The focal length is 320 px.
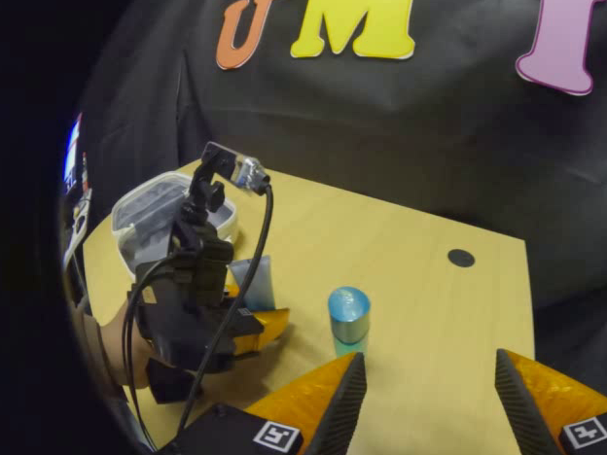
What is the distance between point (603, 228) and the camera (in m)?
0.465

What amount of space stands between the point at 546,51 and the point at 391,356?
0.649 metres

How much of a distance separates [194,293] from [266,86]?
72.6cm

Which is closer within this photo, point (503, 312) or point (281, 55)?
point (503, 312)

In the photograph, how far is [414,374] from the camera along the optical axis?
1.140 feet

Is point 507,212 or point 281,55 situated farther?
point 281,55

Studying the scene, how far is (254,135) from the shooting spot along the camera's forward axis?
35.51 inches

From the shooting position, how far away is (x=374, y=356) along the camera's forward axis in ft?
1.250

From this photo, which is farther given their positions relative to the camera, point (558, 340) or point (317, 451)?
point (558, 340)

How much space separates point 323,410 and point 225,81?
1046mm

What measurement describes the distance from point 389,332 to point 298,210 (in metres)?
0.403

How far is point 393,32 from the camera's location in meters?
0.537

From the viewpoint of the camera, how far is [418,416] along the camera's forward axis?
0.963 feet

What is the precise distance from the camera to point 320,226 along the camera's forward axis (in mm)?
670

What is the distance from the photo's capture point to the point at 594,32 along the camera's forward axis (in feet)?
0.981

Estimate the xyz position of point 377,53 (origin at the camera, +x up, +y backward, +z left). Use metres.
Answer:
(0.421, -0.580, -0.119)

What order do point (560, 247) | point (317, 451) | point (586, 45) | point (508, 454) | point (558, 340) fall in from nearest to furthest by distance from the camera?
point (317, 451)
point (508, 454)
point (586, 45)
point (560, 247)
point (558, 340)

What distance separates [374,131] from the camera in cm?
67.6

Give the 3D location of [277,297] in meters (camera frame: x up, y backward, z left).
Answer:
(-0.120, -0.496, 0.045)

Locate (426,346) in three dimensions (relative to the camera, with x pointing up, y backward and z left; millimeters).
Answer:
(-185, -383, -158)

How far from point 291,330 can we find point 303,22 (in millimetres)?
773

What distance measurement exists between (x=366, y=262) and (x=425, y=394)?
0.288 metres

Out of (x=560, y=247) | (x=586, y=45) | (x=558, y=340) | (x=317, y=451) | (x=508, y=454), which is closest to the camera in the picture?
(x=317, y=451)
